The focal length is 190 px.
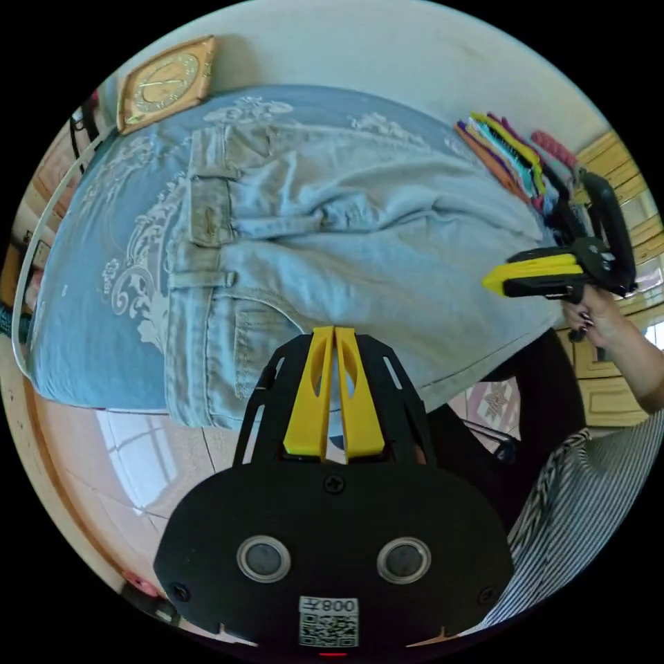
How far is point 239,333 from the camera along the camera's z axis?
20.3 centimetres

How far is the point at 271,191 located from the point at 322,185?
0.08 metres

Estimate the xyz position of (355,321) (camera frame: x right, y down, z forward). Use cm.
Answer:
(2.6, -2.1, 23.4)

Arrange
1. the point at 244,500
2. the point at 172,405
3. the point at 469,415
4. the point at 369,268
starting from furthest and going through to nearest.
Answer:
the point at 469,415 → the point at 369,268 → the point at 172,405 → the point at 244,500

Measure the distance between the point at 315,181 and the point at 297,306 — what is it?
0.760 ft

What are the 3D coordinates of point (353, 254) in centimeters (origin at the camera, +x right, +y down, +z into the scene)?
(2.7, -11.7, 25.5)

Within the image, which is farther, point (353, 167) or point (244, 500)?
point (353, 167)

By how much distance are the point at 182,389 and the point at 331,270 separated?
0.23 metres

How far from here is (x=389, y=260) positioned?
0.27 meters

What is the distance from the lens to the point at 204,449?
0.71 meters

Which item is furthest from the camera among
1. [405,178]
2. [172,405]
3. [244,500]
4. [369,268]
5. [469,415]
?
[469,415]

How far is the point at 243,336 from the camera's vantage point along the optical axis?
204 mm

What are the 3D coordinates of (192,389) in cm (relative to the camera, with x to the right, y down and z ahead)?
(-16.2, 5.7, 18.3)

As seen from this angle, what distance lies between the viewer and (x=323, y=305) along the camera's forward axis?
228 millimetres

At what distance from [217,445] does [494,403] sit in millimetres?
1903

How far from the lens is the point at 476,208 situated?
36.5 centimetres

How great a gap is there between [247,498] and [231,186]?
0.36 metres

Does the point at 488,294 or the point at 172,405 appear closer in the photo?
the point at 172,405

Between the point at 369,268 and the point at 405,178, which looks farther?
the point at 405,178

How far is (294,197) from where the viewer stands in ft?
0.79

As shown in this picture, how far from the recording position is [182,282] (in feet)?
0.60

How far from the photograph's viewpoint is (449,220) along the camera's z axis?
31.3cm

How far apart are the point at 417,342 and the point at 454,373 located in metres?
0.10
